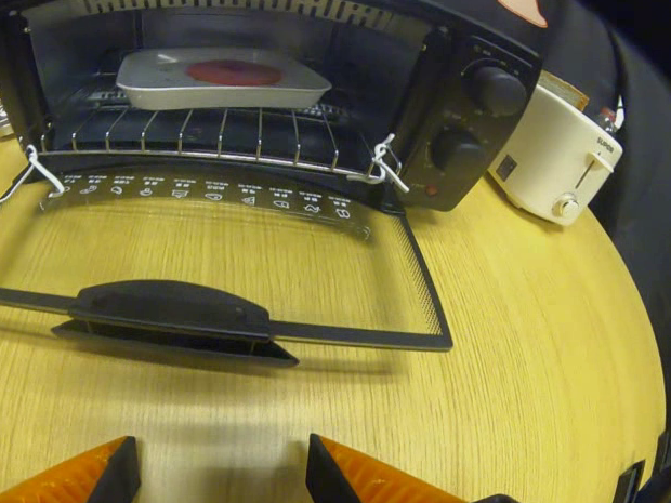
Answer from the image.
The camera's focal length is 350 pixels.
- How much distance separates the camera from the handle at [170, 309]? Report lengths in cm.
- 13.3 cm
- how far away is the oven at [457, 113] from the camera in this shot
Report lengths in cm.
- 21.2 cm
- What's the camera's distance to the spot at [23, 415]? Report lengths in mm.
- 103 mm
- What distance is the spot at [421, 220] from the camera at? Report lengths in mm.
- 309 mm
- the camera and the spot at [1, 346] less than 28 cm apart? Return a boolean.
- True
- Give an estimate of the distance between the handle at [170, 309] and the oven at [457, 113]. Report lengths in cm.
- 22.0 cm
